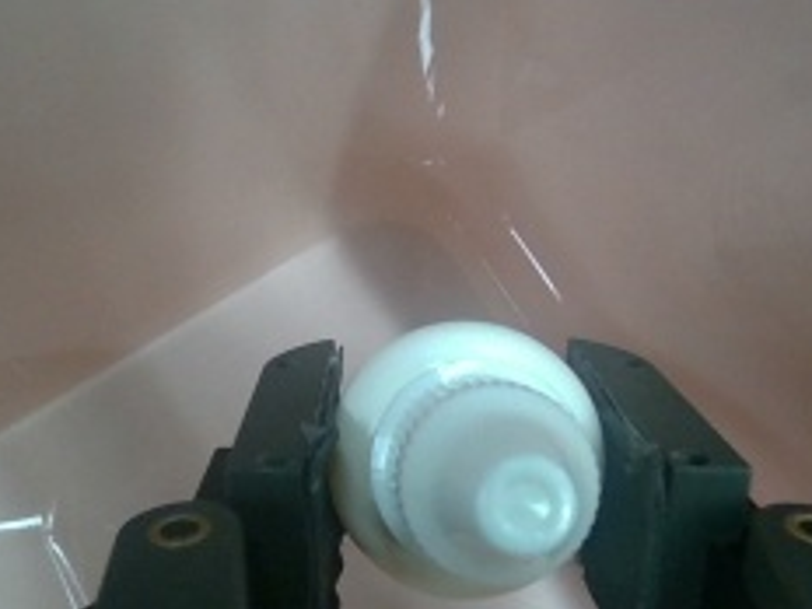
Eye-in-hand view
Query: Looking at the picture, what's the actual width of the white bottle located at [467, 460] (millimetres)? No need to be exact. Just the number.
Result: 28
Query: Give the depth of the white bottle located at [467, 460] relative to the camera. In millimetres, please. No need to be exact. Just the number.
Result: 75
